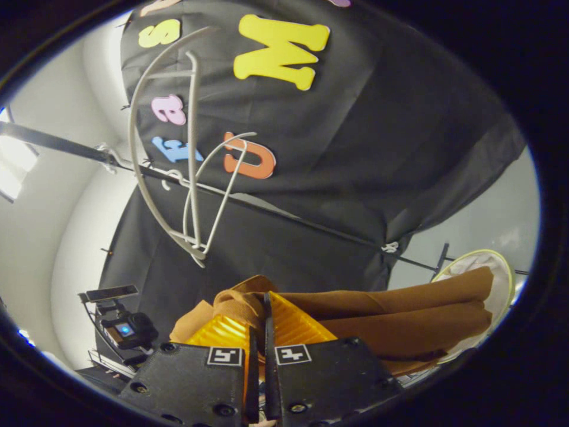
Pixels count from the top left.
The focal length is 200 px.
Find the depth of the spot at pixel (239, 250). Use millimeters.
approx. 1226 millimeters

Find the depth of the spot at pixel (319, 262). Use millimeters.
approx. 1216 millimeters

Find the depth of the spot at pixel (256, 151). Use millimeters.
approx. 798 millimeters

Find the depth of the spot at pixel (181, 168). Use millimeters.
approx. 994 millimeters

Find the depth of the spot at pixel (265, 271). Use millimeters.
approx. 1281 millimeters

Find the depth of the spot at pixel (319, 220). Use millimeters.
approx. 1073 millimeters

